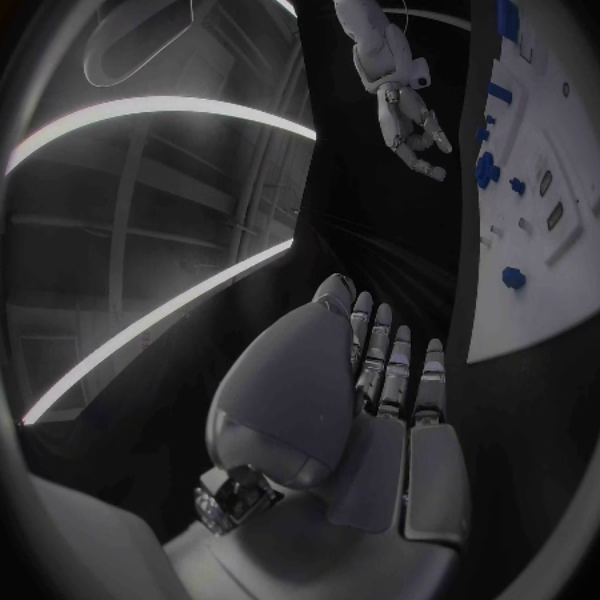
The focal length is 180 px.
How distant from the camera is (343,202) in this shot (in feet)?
4.43

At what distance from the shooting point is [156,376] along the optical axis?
65.0cm

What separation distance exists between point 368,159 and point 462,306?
136.8 cm

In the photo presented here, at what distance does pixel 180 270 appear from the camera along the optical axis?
7.087 feet

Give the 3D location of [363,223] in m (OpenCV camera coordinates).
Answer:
(0.462, -0.451, 1.248)

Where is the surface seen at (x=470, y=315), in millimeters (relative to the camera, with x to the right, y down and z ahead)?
(243, 20, 193)

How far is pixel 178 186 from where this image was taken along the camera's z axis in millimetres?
1632

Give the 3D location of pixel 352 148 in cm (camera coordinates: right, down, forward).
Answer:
(43.2, -102.3, 129.9)

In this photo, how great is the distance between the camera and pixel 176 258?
6.785 feet

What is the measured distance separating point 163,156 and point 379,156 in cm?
215.0

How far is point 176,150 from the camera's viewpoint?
1.53m

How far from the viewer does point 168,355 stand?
72.7 cm

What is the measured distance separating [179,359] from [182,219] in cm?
177.3

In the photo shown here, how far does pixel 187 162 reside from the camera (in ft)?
5.54

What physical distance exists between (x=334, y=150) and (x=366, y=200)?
1.794 feet

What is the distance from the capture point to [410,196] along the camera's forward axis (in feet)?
3.42
